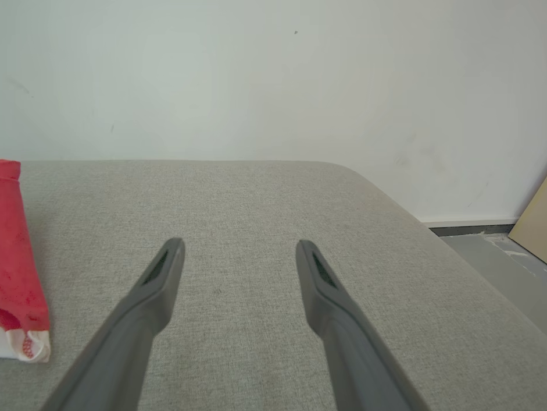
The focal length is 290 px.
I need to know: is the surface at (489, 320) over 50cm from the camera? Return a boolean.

False

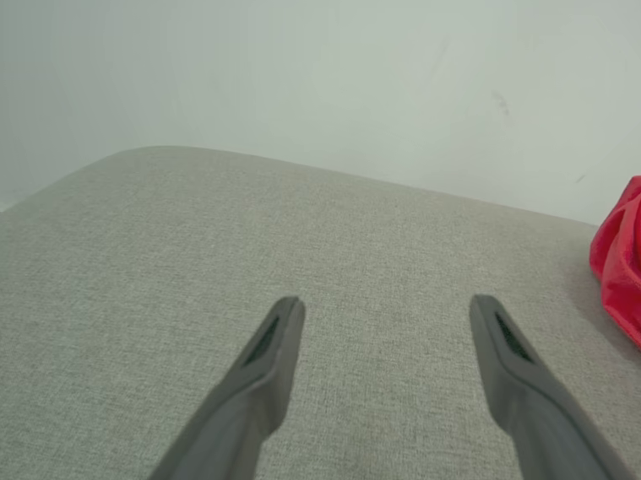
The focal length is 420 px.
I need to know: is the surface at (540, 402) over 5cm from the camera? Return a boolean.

True

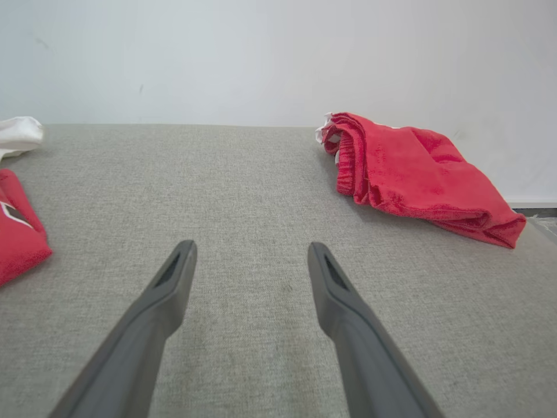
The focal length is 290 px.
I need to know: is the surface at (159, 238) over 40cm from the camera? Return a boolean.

False

